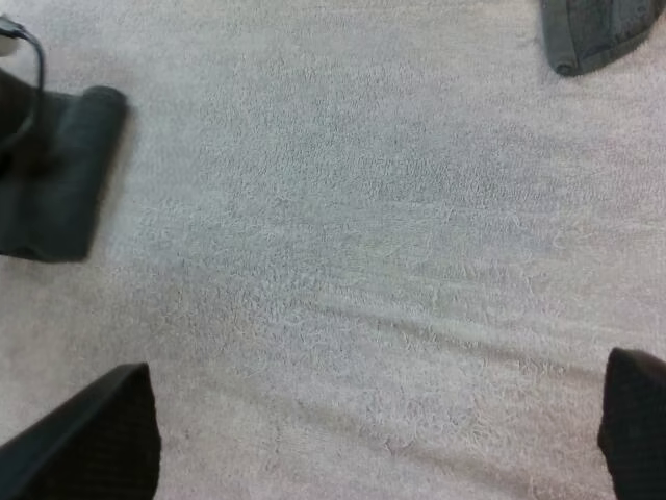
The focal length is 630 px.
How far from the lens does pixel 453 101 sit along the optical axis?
0.453 m

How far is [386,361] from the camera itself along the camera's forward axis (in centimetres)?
40.7

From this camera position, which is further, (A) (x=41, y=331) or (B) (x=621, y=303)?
(A) (x=41, y=331)

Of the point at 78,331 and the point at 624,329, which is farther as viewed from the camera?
the point at 78,331

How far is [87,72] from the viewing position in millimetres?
603

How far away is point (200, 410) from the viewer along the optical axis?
1.453ft

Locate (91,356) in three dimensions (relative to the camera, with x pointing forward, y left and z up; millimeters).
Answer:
(492, 192, -75)

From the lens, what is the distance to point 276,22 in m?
0.540

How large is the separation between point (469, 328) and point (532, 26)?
22.1cm

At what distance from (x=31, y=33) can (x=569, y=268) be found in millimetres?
578

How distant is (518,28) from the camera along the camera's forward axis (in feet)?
1.489

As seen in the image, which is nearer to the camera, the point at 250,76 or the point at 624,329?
the point at 624,329

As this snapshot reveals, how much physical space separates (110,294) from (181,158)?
0.406 feet

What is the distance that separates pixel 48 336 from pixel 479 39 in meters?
0.405

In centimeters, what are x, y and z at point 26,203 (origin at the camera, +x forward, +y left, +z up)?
(52.9, 26.0, 4.6)

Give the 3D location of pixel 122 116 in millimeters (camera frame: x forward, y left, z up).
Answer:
(565, 193, 127)

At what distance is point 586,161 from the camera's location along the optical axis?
0.405 metres

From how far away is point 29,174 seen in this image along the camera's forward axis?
21.03 inches

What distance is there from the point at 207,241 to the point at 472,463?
0.253 m

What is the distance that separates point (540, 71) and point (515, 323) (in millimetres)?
178

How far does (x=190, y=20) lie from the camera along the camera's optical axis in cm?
57.8
